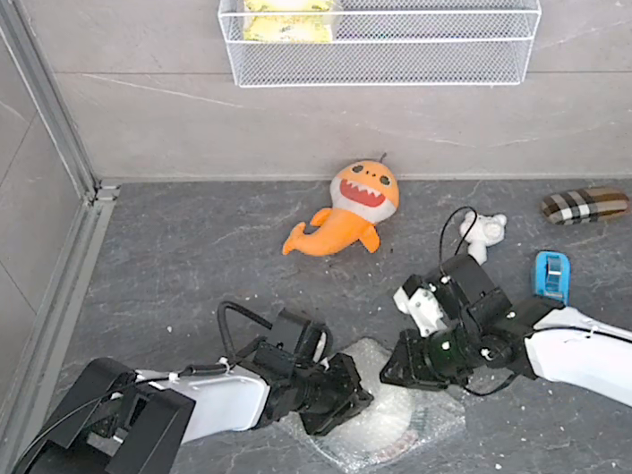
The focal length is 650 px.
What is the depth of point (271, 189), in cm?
121.9
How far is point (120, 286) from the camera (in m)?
1.079
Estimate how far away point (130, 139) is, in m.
1.204
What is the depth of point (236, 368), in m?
0.669
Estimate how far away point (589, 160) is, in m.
1.233
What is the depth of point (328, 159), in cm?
120.2
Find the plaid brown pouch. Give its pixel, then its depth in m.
(576, 205), 1.144 m
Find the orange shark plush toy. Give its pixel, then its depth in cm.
(363, 193), 109.5 cm
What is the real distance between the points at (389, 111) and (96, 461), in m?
0.798
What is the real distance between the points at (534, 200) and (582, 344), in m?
0.633
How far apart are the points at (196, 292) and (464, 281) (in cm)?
52.6
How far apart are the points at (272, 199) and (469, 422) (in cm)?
54.0
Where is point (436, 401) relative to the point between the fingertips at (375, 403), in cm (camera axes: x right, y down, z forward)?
8.5, -0.6, -0.9
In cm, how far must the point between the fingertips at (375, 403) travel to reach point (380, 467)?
9.2
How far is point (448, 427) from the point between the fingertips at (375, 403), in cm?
10.8
